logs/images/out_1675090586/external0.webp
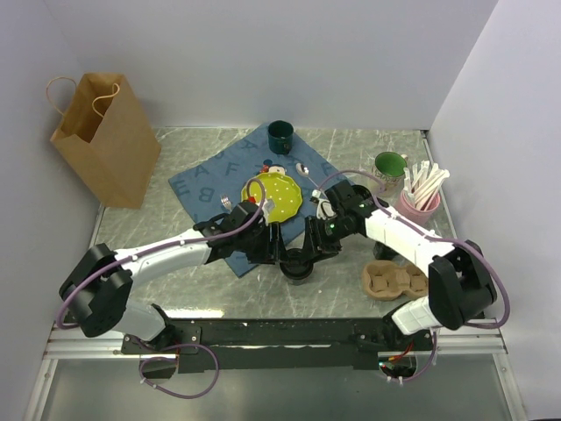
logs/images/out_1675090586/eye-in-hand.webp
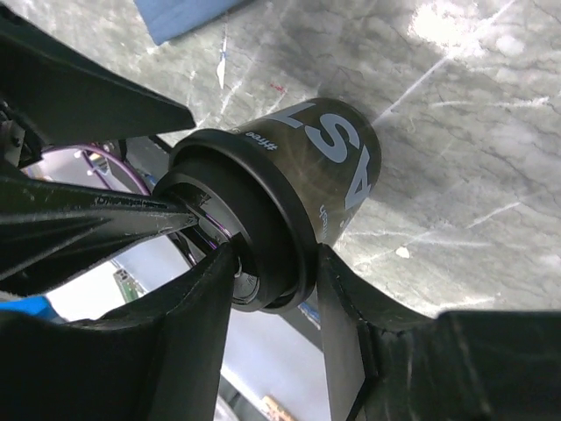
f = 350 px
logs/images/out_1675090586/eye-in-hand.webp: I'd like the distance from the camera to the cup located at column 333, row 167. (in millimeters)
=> Seen from the camera, the cup located at column 333, row 167 lies at a depth of 154 mm.
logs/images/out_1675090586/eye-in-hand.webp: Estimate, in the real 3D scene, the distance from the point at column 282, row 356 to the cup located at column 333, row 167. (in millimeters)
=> In the real scene, the point at column 282, row 356 and the cup located at column 333, row 167 are separated by 385 mm, point to point.
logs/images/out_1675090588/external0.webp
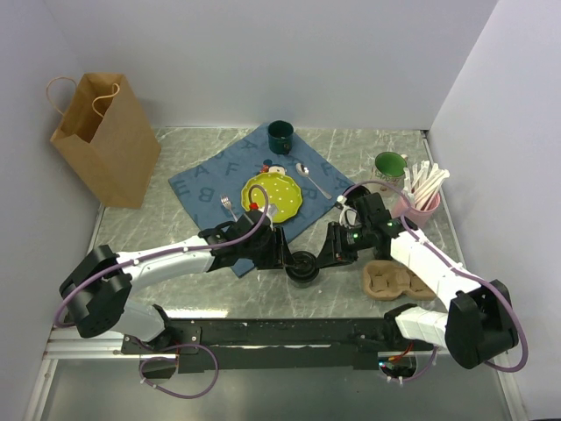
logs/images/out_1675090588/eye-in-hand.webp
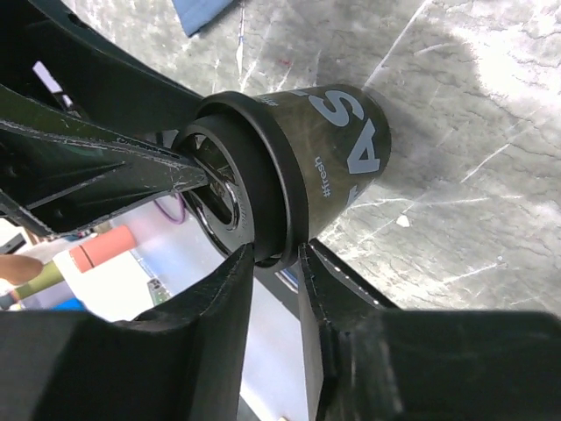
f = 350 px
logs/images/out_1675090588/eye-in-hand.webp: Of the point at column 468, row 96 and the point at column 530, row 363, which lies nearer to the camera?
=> Looking at the point at column 468, row 96 and the point at column 530, row 363, what sits nearer the lens is the point at column 530, row 363.
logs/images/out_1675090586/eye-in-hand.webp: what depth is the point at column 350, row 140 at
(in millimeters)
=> The distance from the camera to the point at column 350, row 140 is 169 mm.
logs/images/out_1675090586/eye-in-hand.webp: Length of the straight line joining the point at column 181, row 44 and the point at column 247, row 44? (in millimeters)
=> Measured point to point, the point at column 181, row 44 and the point at column 247, row 44 are 70 mm apart.
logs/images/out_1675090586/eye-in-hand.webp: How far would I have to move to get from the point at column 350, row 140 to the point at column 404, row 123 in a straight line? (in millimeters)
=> Measured in 3D, the distance from the point at column 350, row 140 to the point at column 404, row 123 is 35 mm.
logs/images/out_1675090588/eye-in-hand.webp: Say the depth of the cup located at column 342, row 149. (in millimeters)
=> The estimated depth of the cup located at column 342, row 149 from the camera is 166 mm.
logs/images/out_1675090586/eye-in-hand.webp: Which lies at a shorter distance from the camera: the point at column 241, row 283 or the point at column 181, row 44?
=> For the point at column 241, row 283 versus the point at column 181, row 44, closer to the camera is the point at column 241, row 283.
